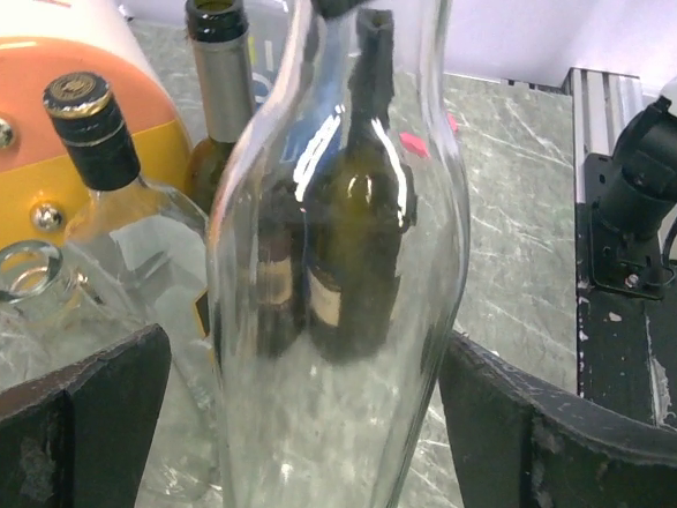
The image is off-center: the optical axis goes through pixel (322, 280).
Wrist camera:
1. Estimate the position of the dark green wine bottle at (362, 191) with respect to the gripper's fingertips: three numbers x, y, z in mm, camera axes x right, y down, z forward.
(14, -35, -49)
